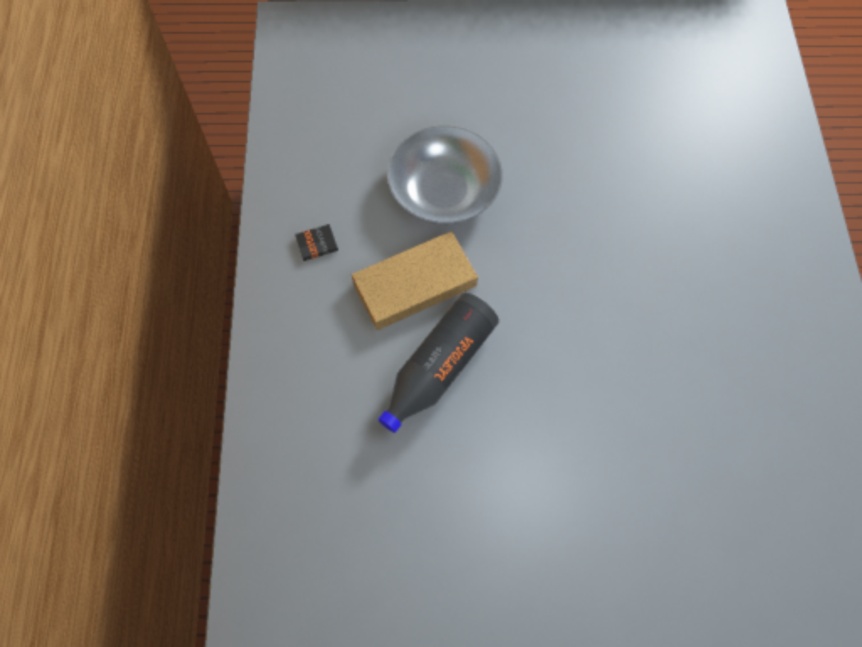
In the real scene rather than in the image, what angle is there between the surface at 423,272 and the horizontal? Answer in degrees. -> 0 deg
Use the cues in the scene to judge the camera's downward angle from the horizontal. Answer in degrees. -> 67 deg
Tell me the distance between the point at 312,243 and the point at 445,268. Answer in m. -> 0.205 m
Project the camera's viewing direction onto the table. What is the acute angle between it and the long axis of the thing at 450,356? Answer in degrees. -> 35 deg
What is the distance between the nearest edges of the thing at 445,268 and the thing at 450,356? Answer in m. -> 0.017 m
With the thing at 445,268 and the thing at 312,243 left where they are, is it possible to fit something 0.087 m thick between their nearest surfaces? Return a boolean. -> false
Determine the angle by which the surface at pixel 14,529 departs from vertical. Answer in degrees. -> 0 deg
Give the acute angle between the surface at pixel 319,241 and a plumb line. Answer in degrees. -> 89 deg
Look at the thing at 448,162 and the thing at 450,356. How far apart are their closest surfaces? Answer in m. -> 0.114 m
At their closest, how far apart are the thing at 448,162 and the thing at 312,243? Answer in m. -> 0.106 m
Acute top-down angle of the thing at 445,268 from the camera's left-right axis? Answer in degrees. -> 26 deg
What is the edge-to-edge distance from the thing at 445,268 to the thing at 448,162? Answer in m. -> 0.010 m
